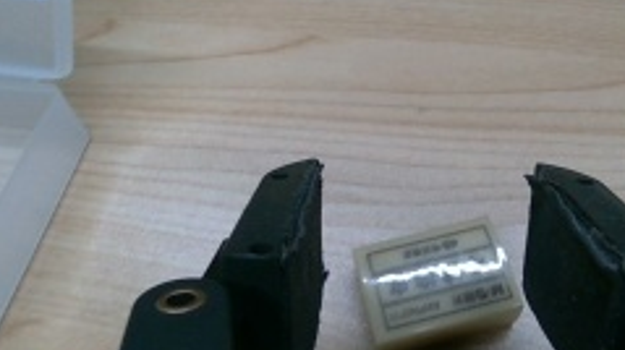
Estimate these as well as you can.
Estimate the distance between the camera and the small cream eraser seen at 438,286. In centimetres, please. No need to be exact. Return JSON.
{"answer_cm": 12}
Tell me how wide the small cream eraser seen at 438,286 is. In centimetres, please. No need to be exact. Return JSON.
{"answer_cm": 3}
